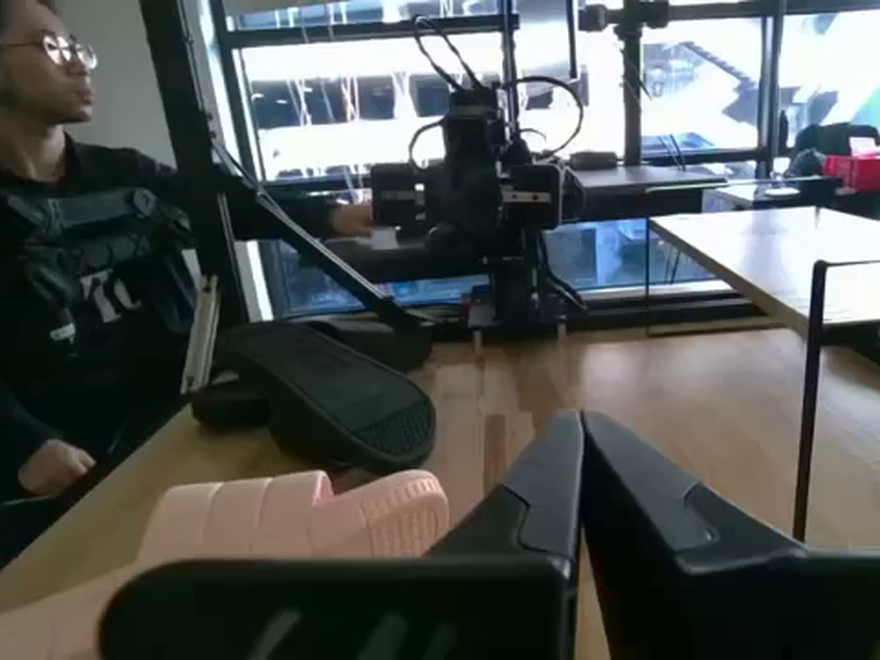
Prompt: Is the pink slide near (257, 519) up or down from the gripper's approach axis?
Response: Down.

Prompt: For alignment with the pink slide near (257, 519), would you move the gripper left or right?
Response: Left.

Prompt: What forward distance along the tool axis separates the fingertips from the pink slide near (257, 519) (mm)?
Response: 41 millimeters.

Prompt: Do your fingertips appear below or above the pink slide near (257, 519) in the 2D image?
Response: Above.

